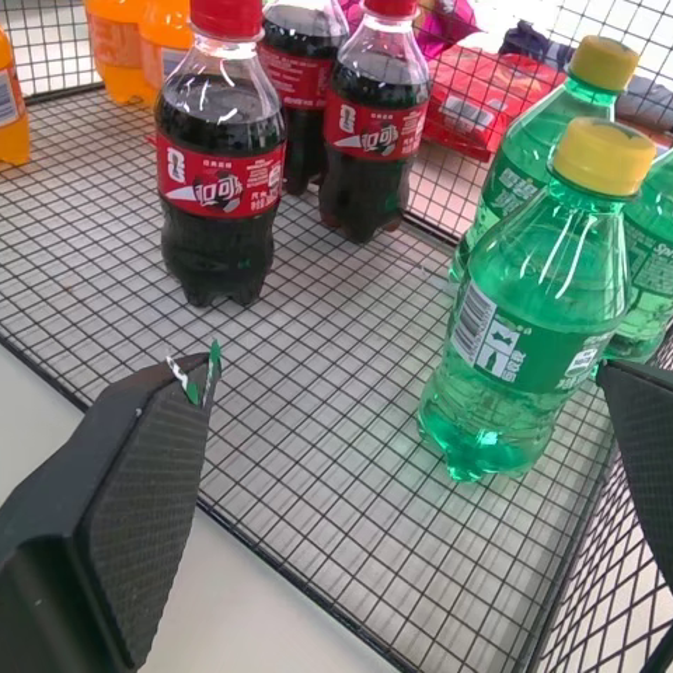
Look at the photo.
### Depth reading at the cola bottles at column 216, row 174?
25.4 cm

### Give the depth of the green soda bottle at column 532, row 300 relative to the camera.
19.3 cm

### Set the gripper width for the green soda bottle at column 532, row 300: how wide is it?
5.8 cm

